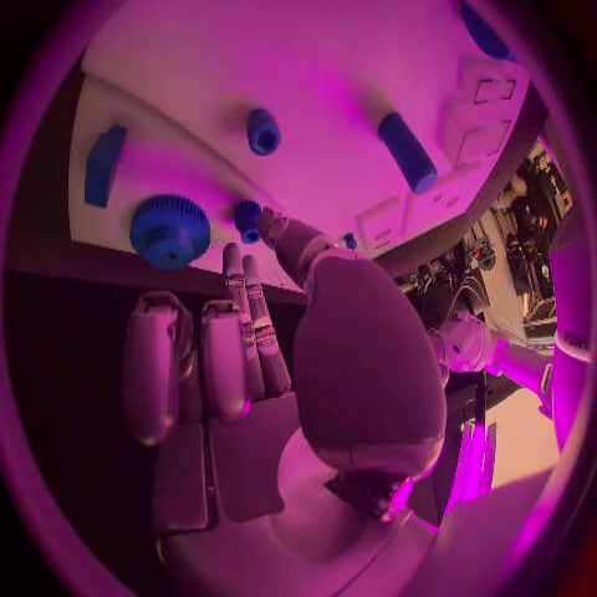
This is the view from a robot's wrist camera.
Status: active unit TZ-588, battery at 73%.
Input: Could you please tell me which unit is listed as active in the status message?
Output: TZ-588
Input: Taking the small blue round peg at pixel 248,218 as the closer one, how much farther is point 381,217? Measure in mm. Number only.
Output: 53
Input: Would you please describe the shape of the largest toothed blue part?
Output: Round, like a gear
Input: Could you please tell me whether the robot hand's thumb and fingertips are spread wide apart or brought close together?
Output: The thumb and the tips of two fingers are brought close together.
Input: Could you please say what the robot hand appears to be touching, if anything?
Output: It appears to be touching a small blue ridged knob-like part with its thumb.
